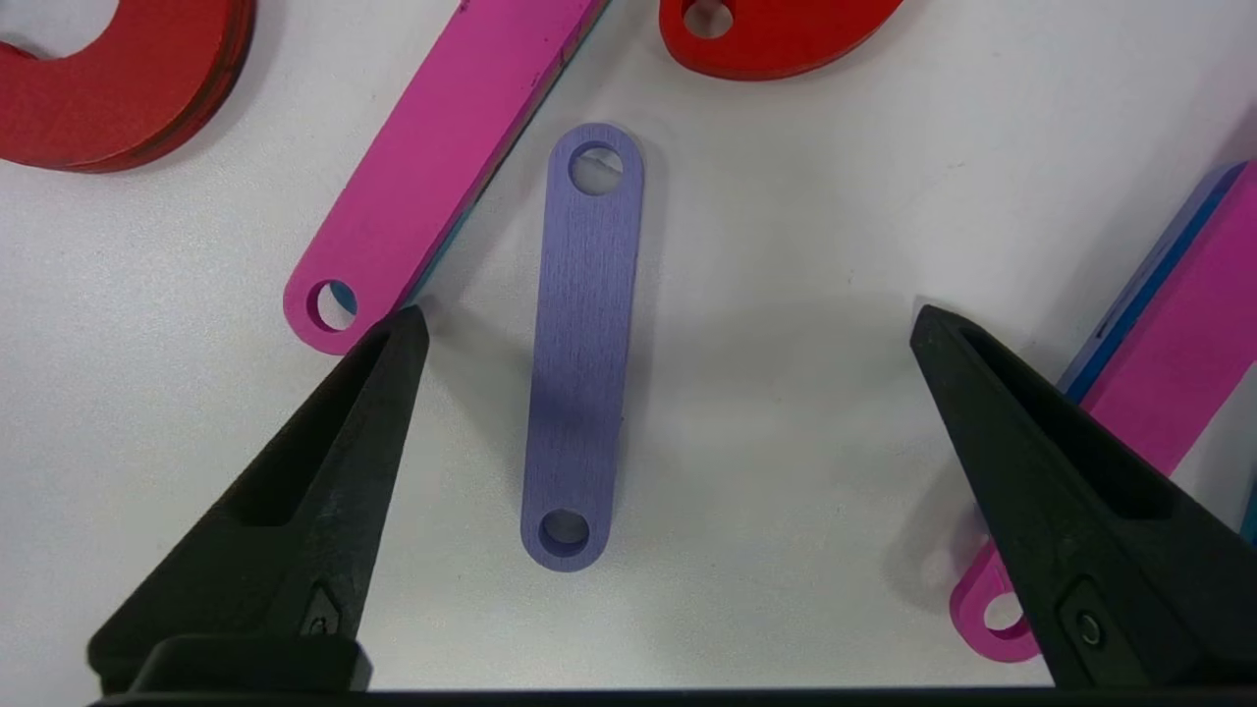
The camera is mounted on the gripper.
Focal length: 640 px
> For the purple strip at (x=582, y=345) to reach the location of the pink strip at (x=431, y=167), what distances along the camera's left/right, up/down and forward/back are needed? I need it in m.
0.028 to the left, 0.033 up, 0.004 back
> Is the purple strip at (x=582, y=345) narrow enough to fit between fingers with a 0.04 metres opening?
yes
